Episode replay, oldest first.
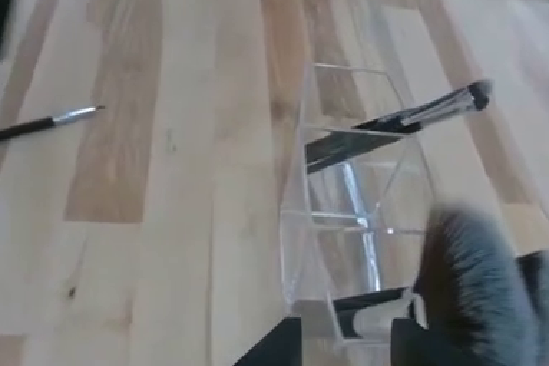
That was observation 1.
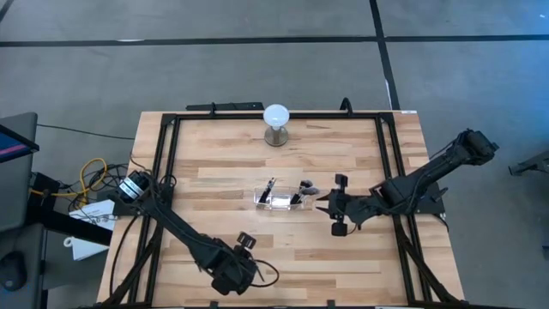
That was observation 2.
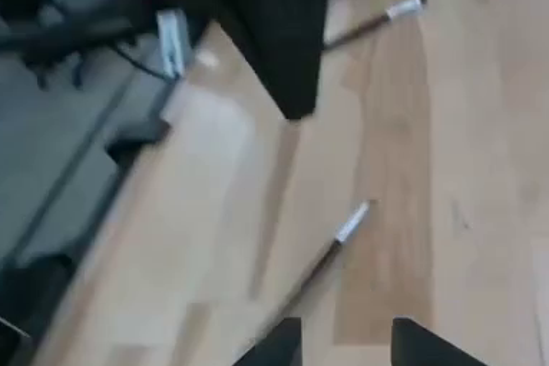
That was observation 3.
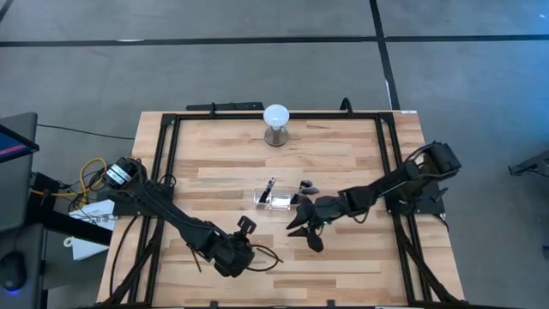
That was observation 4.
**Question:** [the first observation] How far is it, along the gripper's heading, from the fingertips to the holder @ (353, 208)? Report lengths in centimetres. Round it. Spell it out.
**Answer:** Twenty-two centimetres.

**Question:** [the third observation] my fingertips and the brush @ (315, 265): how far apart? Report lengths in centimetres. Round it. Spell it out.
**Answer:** Fourteen centimetres.

